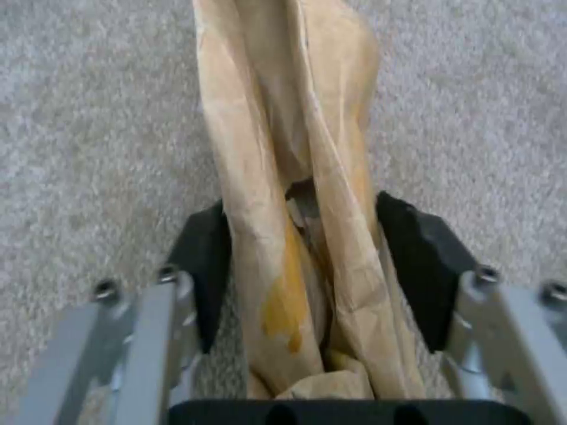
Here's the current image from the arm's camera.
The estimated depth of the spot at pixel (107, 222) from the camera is 0.136 m.
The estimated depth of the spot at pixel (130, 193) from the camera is 0.143 m.
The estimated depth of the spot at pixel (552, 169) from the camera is 0.196 m.
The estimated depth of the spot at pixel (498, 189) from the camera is 0.184 m.
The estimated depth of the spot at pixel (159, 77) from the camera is 0.166 m.
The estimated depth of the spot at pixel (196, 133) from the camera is 0.158 m.
